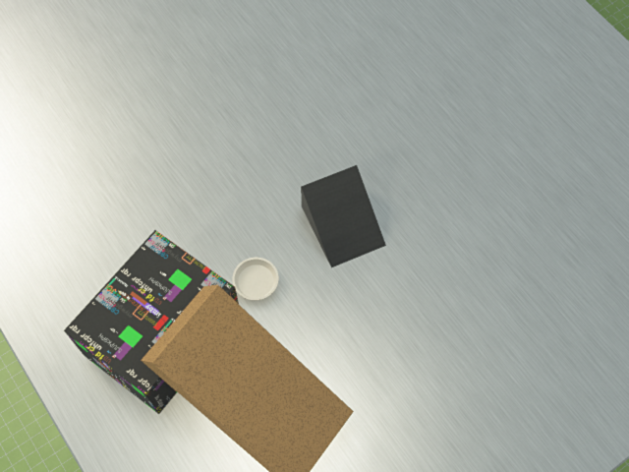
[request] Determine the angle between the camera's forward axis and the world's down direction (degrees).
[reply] 25
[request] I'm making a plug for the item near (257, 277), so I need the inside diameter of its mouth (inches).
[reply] 1.8
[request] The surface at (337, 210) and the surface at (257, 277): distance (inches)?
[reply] 4.6
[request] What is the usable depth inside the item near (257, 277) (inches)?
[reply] 0.3
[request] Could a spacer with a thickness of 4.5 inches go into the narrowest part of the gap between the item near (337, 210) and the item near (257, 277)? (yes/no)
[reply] No
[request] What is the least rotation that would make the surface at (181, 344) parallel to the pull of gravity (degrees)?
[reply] 59
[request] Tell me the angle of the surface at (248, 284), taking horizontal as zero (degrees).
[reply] 0
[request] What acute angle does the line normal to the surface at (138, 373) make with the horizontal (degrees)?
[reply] 90
